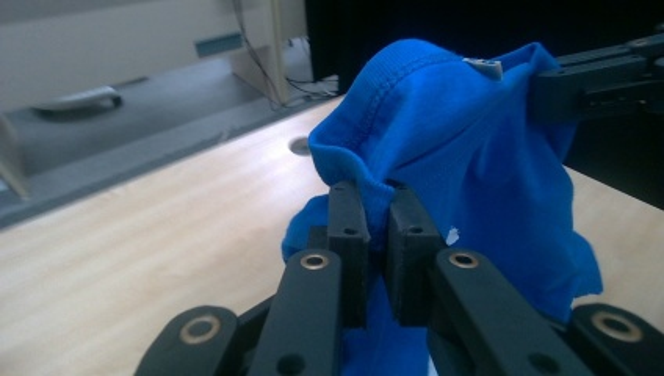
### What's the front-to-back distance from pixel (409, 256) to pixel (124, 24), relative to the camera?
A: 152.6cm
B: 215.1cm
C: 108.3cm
C

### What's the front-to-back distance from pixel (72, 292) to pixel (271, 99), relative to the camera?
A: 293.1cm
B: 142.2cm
B

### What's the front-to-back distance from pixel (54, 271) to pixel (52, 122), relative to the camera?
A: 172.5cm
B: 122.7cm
B

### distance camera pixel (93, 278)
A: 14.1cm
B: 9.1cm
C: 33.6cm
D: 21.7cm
C

